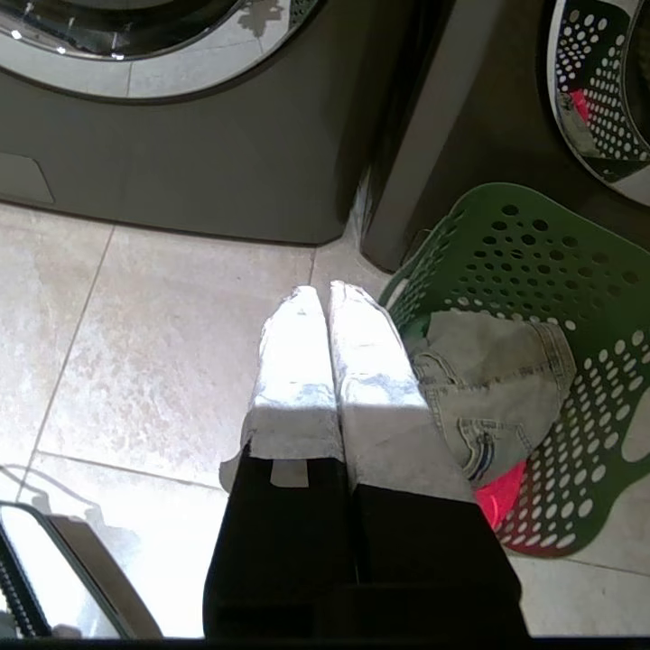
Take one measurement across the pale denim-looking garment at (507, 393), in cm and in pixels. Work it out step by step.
Real size: about 21.0 cm
Endpoints: (468, 312), (534, 448)
Size in the image = sqrt((534 - 468)^2 + (448 - 312)^2) = 151 px
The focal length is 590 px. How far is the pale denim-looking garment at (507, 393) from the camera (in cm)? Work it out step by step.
Distance from the camera = focal length * real size / size in the image = 590 * 21.0 / 151 = 82.1 cm
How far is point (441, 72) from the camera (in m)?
0.636
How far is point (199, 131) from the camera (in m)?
0.766
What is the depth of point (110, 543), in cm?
79.1
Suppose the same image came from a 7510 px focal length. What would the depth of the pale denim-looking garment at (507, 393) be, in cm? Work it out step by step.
Distance from the camera = focal length * real size / size in the image = 7510 * 21.0 / 151 = 1044.4 cm
